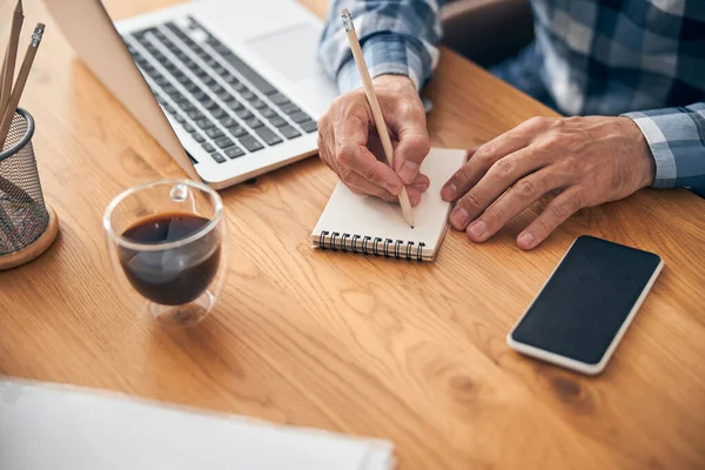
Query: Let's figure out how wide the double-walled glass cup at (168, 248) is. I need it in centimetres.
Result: 9.3 centimetres
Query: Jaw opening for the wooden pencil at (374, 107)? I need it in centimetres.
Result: 0.6 centimetres
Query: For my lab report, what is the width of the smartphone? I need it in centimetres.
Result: 7.5 centimetres
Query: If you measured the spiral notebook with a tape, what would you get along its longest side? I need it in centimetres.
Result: 15.0 centimetres
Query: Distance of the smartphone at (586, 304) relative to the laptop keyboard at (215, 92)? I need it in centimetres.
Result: 47.7 centimetres
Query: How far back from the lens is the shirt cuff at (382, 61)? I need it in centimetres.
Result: 121.6 centimetres
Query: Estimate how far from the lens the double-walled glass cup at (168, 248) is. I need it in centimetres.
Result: 92.4 centimetres
